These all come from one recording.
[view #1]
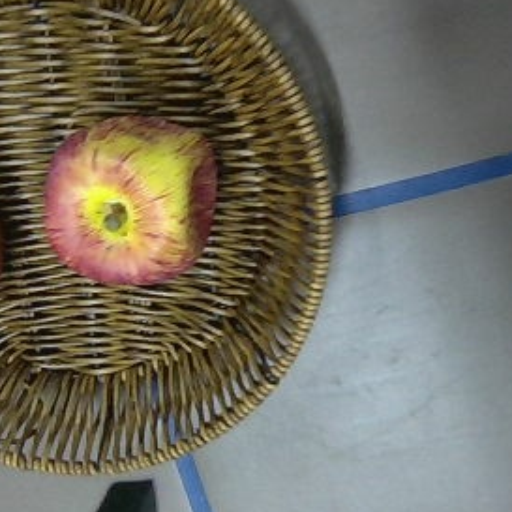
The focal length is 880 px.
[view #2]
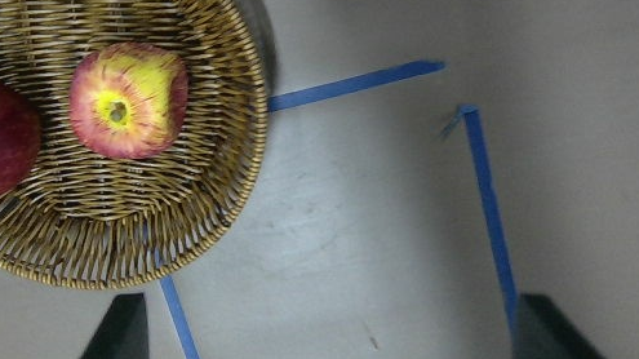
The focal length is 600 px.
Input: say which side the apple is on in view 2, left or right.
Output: left
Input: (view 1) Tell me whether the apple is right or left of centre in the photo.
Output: left
